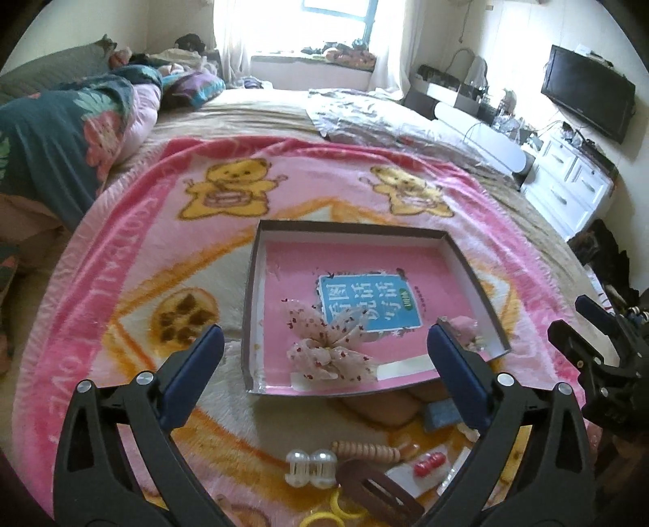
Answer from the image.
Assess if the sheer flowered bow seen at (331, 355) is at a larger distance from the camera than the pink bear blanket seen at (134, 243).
No.
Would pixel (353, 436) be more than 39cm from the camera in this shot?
No.
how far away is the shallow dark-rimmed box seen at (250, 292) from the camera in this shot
Approx. 25.4cm.
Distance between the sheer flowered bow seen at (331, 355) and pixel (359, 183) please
Approx. 39.0cm.
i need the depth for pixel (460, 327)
Approx. 25.6cm.
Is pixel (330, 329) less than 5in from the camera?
No.
